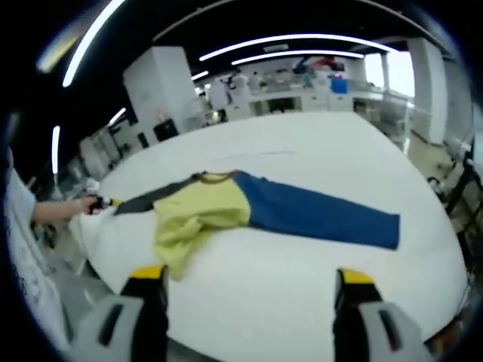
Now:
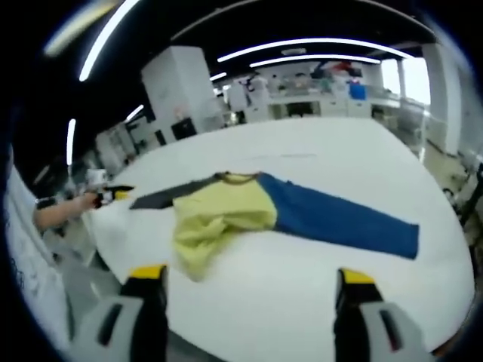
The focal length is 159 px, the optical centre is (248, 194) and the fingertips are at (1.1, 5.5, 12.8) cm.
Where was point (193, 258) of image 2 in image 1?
[171, 258]
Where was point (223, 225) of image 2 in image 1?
[198, 224]
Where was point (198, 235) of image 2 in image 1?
[175, 236]
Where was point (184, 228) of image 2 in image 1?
[164, 229]
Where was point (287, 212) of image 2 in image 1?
[261, 208]
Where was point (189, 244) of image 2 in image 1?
[168, 245]
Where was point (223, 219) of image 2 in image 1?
[198, 219]
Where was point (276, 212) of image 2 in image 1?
[250, 209]
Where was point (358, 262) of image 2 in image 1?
[339, 256]
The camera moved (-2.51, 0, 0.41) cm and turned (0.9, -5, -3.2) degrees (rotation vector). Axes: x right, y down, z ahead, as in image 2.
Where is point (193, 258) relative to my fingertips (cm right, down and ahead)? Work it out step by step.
Match in image 1: (171, 258)
Lens distortion: too large to triangulate
Estimated depth ≈ 23.9 cm
Right of the camera ≈ -9.2 cm
Down from the camera ≈ 10.7 cm
Offset = (right, down, depth) - fingertips = (-9.2, 10.7, 23.9) - (1.1, 5.5, 12.8) = (-10.3, 5.2, 11.1) cm
Would the fingertips close on that exact spot? no
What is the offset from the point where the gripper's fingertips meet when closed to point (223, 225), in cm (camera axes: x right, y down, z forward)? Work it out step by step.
Match in image 1: (198, 224)
Lens distortion: too large to triangulate
Estimated depth ≈ 29.2 cm
Right of the camera ≈ -4.8 cm
Down from the camera ≈ 5.7 cm
Offset = (right, down, depth) - fingertips = (-4.8, 5.7, 29.2) - (1.1, 5.5, 12.8) = (-5.9, 0.2, 16.4) cm
Would the fingertips close on that exact spot? no
